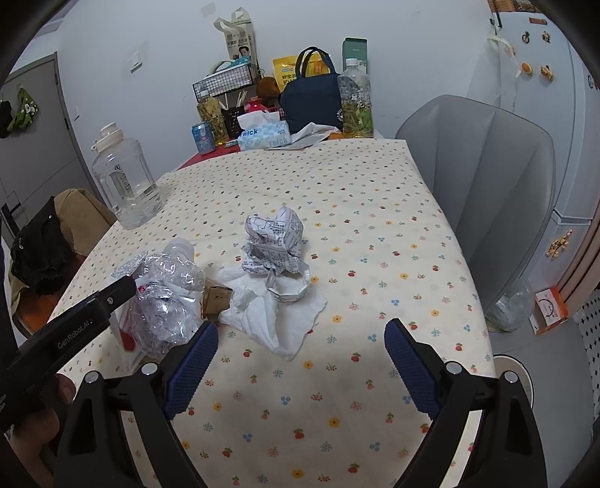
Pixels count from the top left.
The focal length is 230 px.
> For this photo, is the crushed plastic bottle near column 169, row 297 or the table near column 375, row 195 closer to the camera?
the crushed plastic bottle
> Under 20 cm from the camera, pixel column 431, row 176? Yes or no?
no
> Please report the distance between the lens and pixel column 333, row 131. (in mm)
601 mm
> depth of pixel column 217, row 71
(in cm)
69.3 cm
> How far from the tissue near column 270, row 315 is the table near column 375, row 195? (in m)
0.250 m
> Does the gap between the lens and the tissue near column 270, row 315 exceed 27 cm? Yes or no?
no
